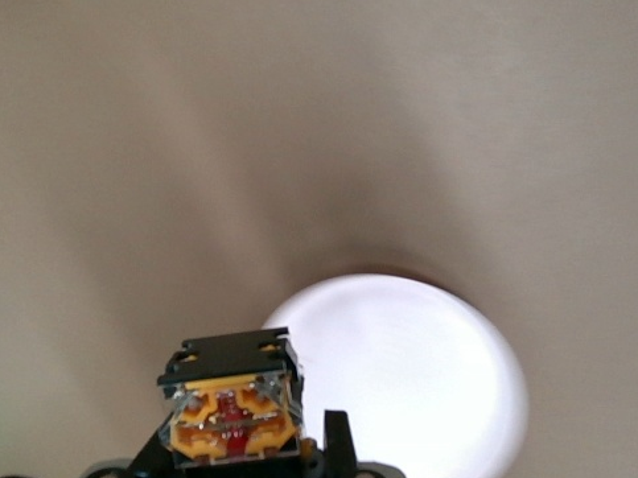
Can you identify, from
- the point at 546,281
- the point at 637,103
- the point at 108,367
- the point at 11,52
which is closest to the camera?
the point at 637,103

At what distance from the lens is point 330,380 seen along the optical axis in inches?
14.42

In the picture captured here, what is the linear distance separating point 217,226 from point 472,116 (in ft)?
0.61

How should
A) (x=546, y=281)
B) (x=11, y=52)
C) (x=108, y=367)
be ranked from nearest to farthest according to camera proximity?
(x=546, y=281), (x=11, y=52), (x=108, y=367)

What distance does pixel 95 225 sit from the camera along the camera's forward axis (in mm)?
384

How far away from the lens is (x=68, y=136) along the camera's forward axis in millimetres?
373

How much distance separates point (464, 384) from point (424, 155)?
0.514 ft

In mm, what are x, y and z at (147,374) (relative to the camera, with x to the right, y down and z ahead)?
(-139, 109, 403)

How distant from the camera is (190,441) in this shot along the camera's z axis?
12.3 centimetres

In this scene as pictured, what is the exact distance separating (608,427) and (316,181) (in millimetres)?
256

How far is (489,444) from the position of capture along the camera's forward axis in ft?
1.15

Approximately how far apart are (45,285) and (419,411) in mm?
308

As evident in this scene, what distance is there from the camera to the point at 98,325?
402mm

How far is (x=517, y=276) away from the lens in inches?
13.25

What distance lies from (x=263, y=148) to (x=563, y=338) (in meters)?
0.23

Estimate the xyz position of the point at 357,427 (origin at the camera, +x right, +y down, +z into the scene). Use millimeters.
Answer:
(28, 137, 370)

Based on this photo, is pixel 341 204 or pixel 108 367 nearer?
pixel 341 204

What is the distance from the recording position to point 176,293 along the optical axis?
0.38 m

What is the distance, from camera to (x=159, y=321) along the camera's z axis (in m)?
0.39

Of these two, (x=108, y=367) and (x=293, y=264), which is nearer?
(x=293, y=264)

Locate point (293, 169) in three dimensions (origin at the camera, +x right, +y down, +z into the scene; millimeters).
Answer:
(-17, -47, 348)

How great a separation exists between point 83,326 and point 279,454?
0.34 metres

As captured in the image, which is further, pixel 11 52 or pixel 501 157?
pixel 11 52
